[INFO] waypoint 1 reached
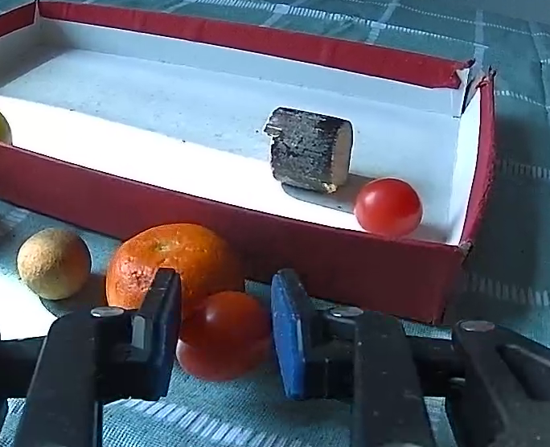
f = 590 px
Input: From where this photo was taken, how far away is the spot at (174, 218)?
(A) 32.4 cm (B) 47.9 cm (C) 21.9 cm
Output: C
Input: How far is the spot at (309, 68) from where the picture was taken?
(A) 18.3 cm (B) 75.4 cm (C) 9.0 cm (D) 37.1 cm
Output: D
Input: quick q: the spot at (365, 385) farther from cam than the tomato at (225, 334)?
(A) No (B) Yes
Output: A
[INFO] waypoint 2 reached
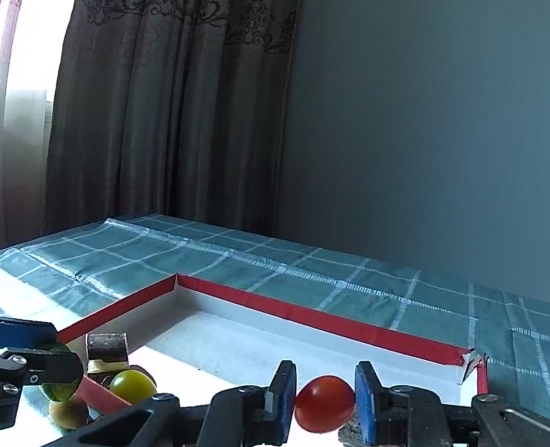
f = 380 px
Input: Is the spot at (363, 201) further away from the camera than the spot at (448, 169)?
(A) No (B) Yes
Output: B
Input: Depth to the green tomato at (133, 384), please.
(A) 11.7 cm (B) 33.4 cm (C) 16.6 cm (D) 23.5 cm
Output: D
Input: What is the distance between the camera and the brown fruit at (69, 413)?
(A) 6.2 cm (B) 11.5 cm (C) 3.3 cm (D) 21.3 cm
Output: D
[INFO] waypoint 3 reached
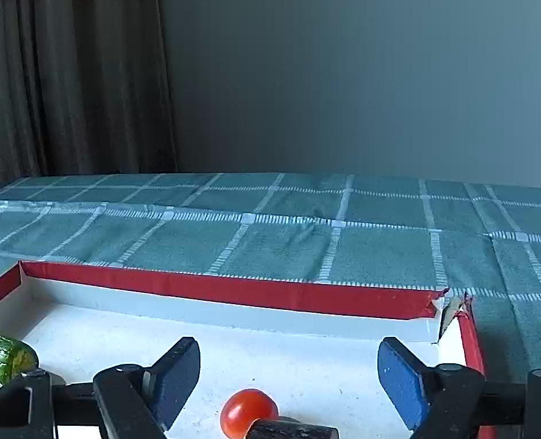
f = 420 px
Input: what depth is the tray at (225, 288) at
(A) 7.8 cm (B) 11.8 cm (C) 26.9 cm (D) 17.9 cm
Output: C
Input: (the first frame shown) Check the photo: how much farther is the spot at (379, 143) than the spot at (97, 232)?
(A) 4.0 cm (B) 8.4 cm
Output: B
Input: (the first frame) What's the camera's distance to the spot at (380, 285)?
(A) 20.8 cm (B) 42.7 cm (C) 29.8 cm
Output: A
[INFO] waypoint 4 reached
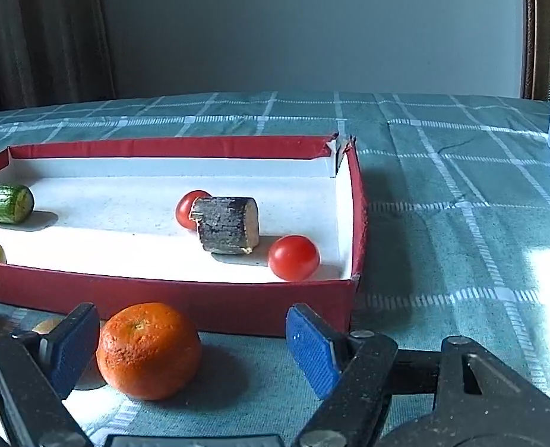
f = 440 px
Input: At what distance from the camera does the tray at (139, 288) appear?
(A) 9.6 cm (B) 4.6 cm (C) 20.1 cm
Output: C
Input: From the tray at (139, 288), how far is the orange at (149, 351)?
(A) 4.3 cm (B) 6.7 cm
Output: A
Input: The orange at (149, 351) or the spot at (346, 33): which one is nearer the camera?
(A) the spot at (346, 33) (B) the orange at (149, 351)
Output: B
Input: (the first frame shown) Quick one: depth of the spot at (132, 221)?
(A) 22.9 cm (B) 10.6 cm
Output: A
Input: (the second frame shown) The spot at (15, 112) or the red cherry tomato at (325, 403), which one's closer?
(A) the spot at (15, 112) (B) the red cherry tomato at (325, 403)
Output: B
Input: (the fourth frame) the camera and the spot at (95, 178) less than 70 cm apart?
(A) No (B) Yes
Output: B
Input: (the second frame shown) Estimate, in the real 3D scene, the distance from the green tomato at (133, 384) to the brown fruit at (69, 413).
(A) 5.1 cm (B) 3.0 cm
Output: A
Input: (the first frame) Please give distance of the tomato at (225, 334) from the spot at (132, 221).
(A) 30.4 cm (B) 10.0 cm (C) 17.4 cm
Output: B
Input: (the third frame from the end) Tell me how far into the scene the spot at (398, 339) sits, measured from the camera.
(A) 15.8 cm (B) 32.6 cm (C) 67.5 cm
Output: B
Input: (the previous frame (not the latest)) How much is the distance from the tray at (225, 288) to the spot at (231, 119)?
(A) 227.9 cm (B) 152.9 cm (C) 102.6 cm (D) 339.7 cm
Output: C
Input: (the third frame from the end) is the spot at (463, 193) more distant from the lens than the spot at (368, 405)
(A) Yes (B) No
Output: A
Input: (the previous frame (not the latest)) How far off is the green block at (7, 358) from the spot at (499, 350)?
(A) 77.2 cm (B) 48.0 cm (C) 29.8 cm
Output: C
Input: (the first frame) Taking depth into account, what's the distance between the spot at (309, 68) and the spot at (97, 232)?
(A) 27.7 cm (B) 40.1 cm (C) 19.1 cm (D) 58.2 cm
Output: C
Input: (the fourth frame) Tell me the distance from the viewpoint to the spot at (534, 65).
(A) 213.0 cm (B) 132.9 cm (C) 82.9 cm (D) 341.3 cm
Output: C
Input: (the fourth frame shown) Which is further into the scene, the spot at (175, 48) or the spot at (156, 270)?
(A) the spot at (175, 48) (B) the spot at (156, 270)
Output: A
